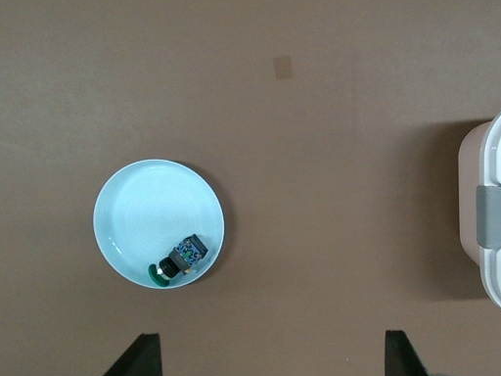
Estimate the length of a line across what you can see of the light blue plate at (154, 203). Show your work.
Physical span ~ 18.4 cm
Edges: (93, 224), (223, 224)
Span in pixels = 223 - 93 = 130 px
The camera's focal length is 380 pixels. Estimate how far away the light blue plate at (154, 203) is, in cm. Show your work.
Distance from the camera = focal length * physical span / span in pixels = 380 * 18.4 / 130 = 53.8 cm
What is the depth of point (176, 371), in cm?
58.0
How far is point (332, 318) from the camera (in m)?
0.562
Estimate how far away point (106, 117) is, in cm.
52.9
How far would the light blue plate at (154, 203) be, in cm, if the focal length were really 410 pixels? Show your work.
Distance from the camera = focal length * physical span / span in pixels = 410 * 18.4 / 130 = 58.0 cm
